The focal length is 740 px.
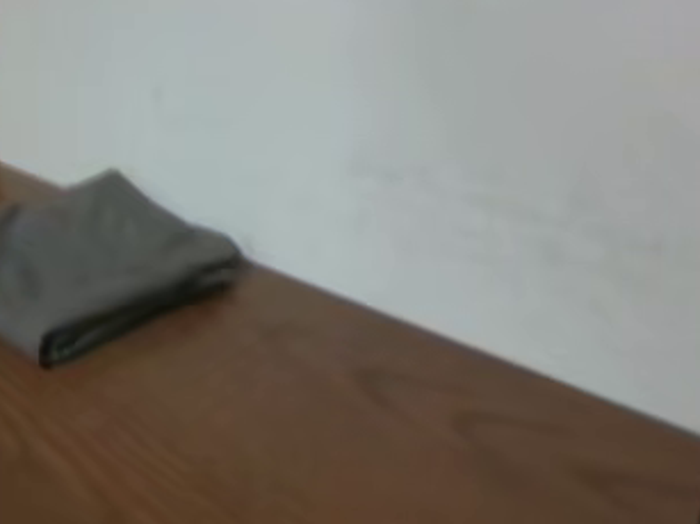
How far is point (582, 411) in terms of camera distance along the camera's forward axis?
60.2 cm

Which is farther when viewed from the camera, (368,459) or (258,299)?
(258,299)

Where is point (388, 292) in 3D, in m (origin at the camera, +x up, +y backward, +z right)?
(-0.030, -0.716, 0.037)

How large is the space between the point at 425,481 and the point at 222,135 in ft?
1.42

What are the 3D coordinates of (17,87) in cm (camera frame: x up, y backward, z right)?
(23.2, -97.1, -44.4)

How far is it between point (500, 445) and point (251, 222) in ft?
1.21

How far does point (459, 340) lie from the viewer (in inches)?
26.98

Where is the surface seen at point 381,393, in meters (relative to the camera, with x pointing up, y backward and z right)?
(-0.108, -0.609, 0.026)

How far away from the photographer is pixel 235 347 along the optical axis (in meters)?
0.66

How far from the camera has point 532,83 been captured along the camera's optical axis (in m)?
0.57

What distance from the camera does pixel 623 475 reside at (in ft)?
1.75

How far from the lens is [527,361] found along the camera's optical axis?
0.65 m

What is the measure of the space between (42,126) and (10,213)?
0.22m

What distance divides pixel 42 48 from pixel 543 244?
672 mm

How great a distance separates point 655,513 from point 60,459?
1.357ft

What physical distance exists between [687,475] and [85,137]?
0.76 m

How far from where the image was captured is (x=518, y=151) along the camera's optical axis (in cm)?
59.6

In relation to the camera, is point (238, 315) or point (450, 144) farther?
point (238, 315)

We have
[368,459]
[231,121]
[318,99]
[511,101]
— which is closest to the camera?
[368,459]

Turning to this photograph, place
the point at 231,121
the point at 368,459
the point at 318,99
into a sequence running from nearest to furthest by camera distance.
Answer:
the point at 368,459 < the point at 318,99 < the point at 231,121

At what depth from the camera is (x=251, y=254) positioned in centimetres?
81.0

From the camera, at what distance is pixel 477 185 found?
0.62 metres

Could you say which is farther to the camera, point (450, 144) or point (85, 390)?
point (450, 144)
